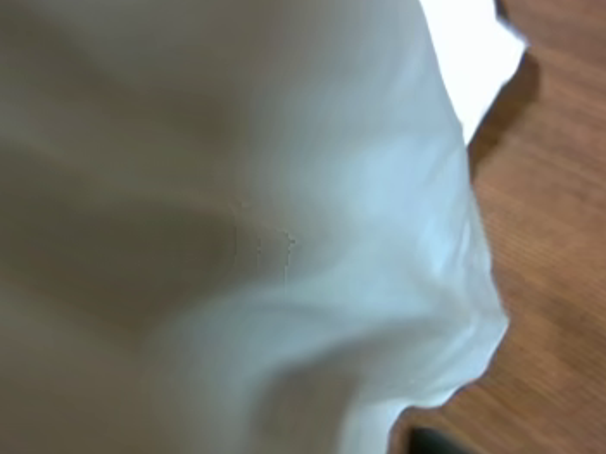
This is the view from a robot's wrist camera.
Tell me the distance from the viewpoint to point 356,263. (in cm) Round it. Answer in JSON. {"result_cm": 14}
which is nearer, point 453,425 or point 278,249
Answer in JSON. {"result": "point 278,249"}
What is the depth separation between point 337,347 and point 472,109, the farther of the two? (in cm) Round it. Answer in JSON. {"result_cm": 11}
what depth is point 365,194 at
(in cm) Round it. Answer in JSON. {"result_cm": 14}
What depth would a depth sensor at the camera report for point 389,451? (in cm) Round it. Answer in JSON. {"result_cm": 24}
